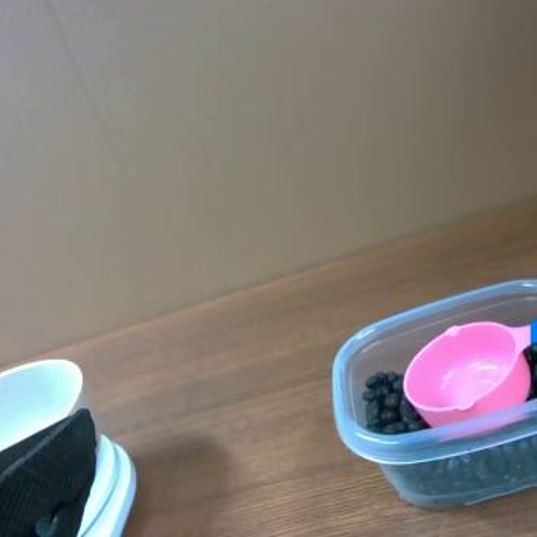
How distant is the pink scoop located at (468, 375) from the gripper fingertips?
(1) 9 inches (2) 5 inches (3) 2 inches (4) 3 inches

(1)

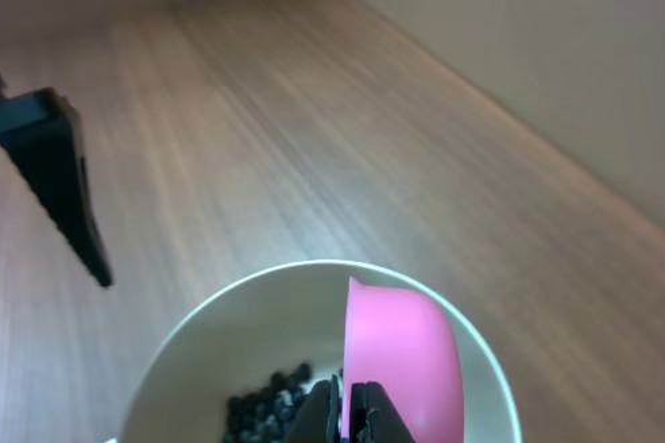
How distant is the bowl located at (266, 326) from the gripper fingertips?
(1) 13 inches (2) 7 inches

(2)

